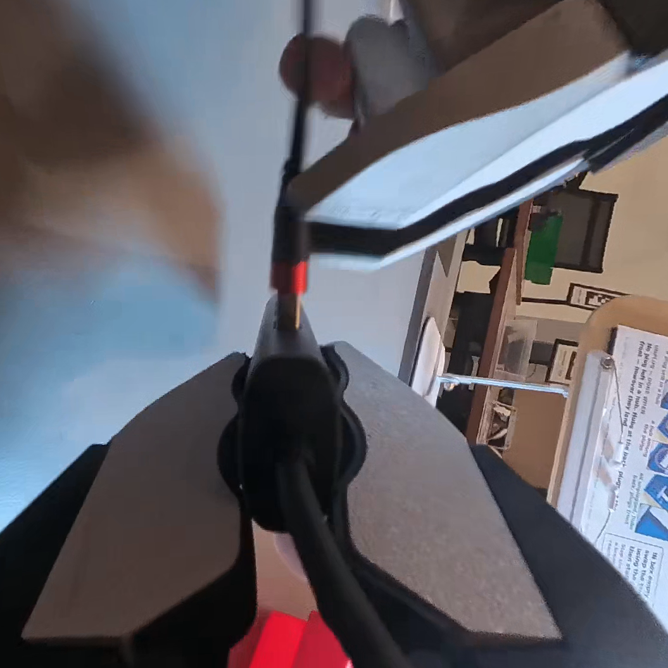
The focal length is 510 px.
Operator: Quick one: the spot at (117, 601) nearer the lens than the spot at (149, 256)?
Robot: yes
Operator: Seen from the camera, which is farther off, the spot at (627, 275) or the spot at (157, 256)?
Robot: the spot at (627, 275)
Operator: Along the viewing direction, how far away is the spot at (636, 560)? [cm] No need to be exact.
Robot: about 46 cm
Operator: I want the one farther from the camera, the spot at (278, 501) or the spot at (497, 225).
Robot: the spot at (497, 225)
